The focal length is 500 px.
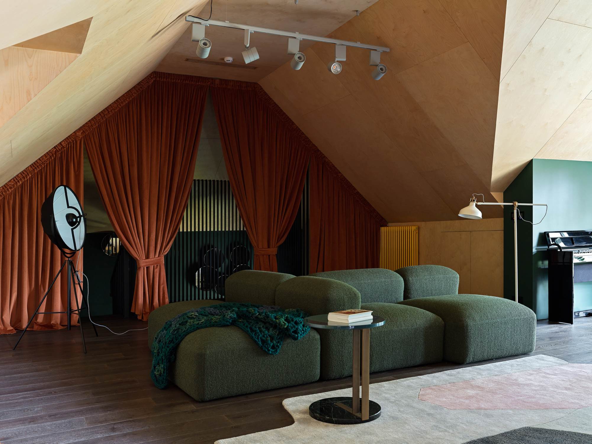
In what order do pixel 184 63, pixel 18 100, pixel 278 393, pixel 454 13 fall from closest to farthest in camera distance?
pixel 18 100 < pixel 278 393 < pixel 454 13 < pixel 184 63

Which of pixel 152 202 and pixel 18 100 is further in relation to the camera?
pixel 152 202

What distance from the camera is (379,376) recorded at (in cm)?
361

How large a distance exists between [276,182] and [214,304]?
11.7 feet

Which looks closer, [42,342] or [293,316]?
[293,316]

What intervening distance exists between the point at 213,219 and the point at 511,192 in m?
3.92

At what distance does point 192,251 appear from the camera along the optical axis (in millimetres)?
6949

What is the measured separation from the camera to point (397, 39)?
489 cm

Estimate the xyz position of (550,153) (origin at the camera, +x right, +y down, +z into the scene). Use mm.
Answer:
(2937, -789, 5786)

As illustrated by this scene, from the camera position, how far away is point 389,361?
12.2 ft

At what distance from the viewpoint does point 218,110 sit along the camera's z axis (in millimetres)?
7019

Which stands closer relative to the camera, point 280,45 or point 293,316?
point 293,316

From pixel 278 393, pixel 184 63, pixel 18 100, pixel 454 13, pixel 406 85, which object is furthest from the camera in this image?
pixel 184 63

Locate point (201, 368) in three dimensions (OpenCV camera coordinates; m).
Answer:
(-0.58, 0.90, 3.08)

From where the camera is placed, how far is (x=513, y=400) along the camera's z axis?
302 cm

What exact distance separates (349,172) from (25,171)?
14.1 feet

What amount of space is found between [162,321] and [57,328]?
2166 millimetres

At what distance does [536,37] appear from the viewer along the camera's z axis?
426 centimetres

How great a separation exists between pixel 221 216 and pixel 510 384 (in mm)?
4736

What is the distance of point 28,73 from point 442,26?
3390 millimetres

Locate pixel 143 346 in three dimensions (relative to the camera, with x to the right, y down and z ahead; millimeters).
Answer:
(-1423, 1166, 4679)

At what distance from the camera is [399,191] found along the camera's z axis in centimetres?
709

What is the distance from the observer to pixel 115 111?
6257mm
